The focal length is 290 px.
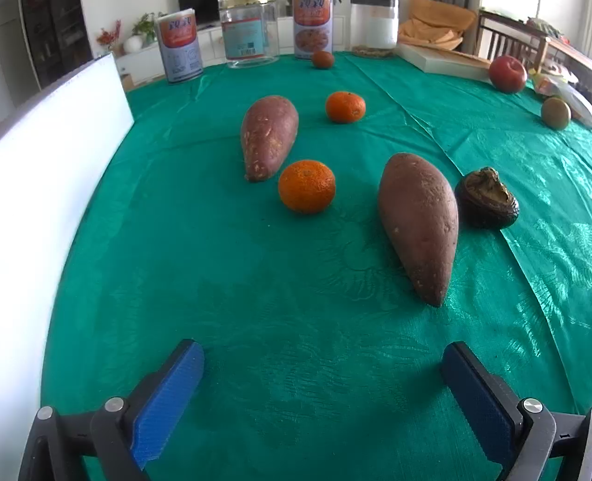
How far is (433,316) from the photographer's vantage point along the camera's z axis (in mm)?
114

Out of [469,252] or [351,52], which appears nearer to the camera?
[469,252]

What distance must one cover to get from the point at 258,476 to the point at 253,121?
19.1 cm

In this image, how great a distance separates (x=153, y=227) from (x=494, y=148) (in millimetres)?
284

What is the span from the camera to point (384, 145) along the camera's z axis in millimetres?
206

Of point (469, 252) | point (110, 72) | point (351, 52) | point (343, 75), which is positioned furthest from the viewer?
point (351, 52)

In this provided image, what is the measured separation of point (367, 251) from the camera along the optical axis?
14.1 cm

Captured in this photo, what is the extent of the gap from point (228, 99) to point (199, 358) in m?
0.282

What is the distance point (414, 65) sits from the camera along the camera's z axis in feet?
1.254

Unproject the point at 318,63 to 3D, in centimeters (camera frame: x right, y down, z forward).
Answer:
(2.6, -24.6, 34.4)

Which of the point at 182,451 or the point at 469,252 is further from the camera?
the point at 469,252

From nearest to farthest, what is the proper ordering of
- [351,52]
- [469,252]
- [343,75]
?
[469,252]
[343,75]
[351,52]

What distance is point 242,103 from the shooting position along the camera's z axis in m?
0.281

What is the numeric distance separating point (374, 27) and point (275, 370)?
0.500 metres

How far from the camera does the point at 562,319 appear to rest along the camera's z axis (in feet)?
0.329

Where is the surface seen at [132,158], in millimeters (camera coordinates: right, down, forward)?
(-154, -78, 230)

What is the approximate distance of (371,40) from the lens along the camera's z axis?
385mm

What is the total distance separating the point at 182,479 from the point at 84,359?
0.080m

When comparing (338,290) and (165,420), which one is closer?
(165,420)

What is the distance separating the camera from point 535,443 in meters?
0.037

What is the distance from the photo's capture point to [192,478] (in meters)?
0.077

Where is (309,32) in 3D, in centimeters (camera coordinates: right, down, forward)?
(1.2, -31.9, 35.5)

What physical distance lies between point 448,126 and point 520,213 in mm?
120
